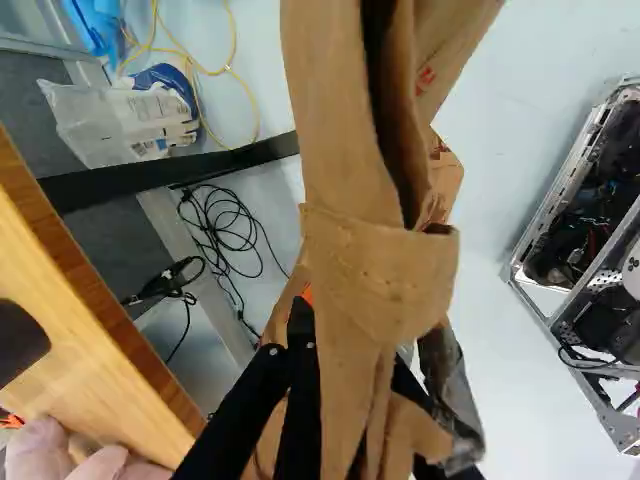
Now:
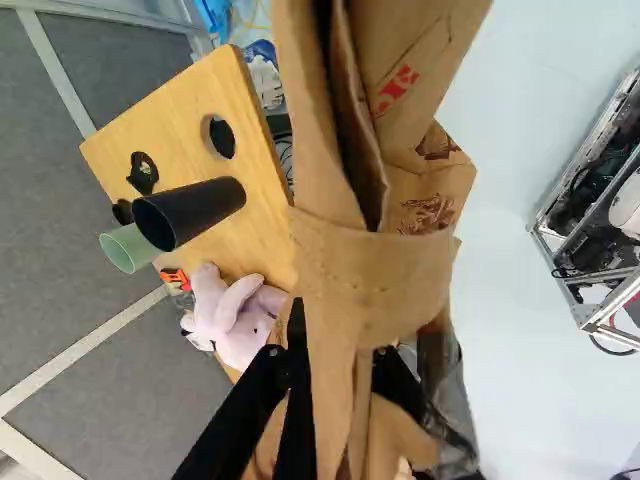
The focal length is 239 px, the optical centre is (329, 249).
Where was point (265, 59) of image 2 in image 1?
[166, 86]
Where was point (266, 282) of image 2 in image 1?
[137, 454]
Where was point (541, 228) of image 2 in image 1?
[518, 277]
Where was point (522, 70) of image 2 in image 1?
[478, 102]
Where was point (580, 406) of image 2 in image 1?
[570, 452]
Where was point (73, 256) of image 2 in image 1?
out of view
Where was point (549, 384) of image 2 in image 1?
[537, 435]
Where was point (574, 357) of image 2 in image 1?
[560, 405]
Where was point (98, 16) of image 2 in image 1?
out of view
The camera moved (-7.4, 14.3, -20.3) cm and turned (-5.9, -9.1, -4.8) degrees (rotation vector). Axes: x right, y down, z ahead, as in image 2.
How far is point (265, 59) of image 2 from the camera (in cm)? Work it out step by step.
Same point in image 1: (166, 86)
Lens distortion: small
Corrected for the turn = (166, 86) rotated by (5.9, 9.1, 4.8) degrees = (221, 52)
Shift in x = 221 - 265 = -44 px
Pixels from centre = 221 - 329 = -108 px
Depth = (focal length · move right - pixels from centre · move ahead) / shift = (239 · (-7.4) - (-108) · (-20.3)) / (-44) = (-1768.6 - 2192.4) / (-44) = -3961 / (-44) = 90.0 cm
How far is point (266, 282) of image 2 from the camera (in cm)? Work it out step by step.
Same point in image 1: (137, 454)
Lens distortion: too large to triangulate
Depth by eye ≈ 58.3 cm
